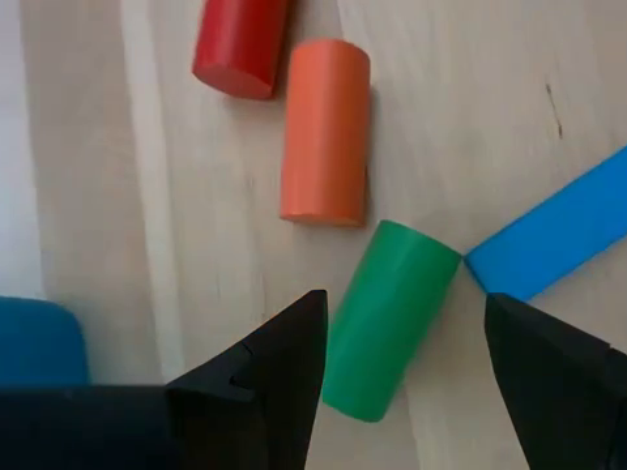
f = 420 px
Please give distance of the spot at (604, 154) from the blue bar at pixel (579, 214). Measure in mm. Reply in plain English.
About 34 mm.

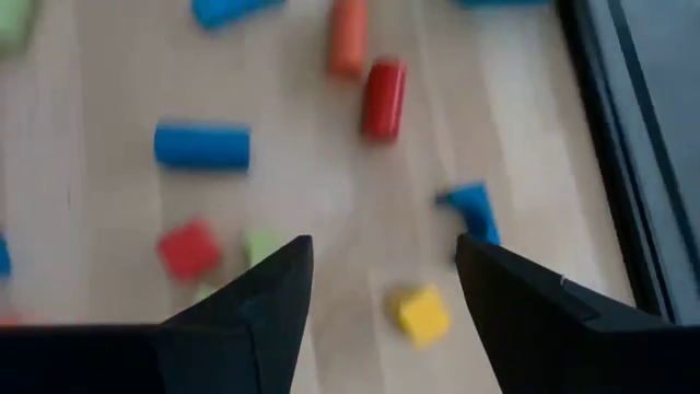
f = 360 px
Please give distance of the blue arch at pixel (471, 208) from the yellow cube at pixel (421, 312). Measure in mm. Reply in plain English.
About 90 mm.

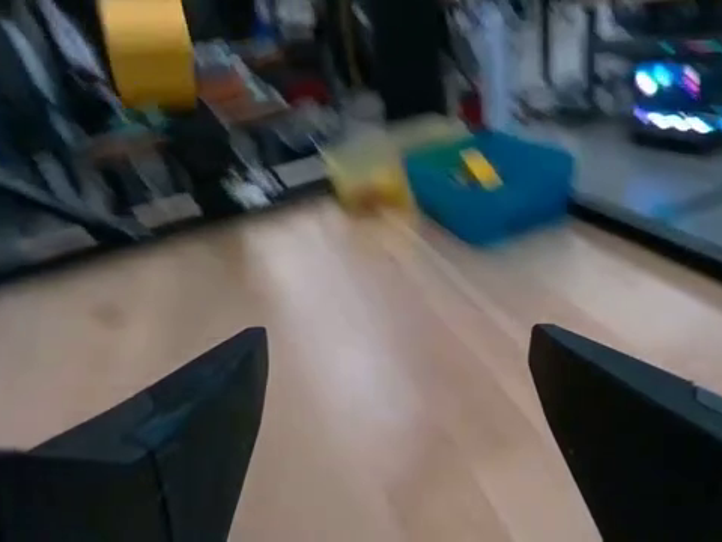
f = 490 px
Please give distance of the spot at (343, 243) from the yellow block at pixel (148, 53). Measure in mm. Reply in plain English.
About 404 mm.

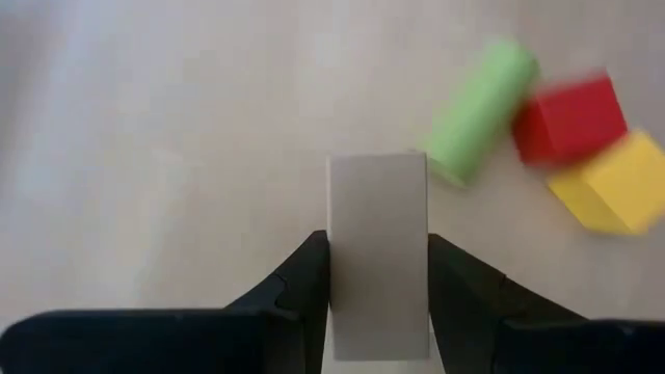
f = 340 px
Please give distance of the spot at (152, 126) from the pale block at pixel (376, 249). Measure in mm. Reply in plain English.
About 153 mm.

